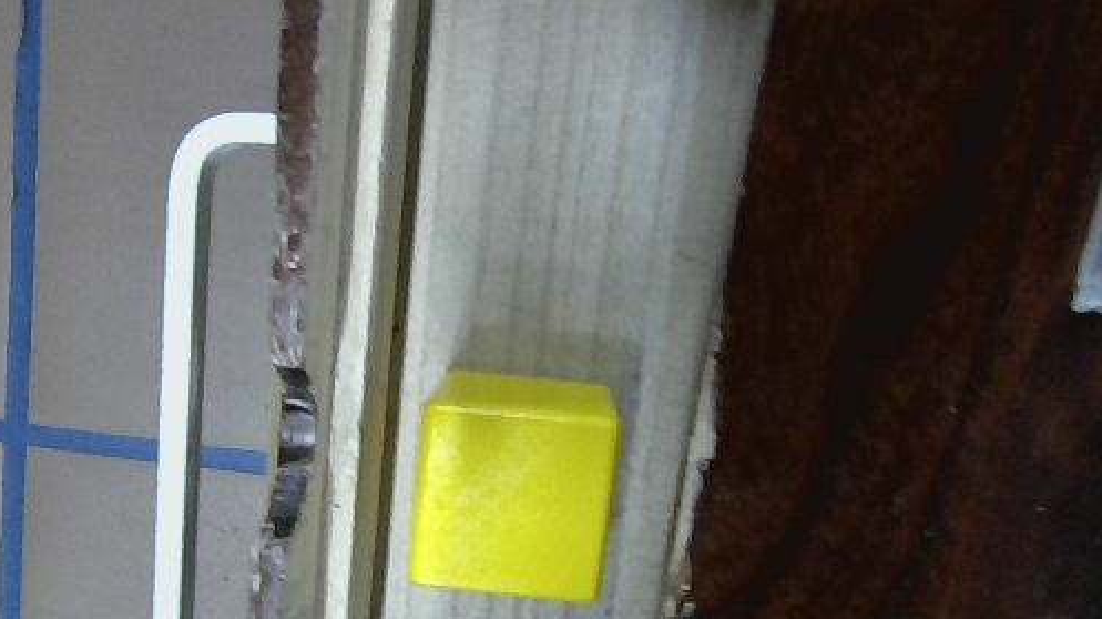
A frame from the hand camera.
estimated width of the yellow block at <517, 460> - 4.7 cm
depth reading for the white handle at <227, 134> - 25.4 cm
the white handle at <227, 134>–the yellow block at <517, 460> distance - 10.7 cm
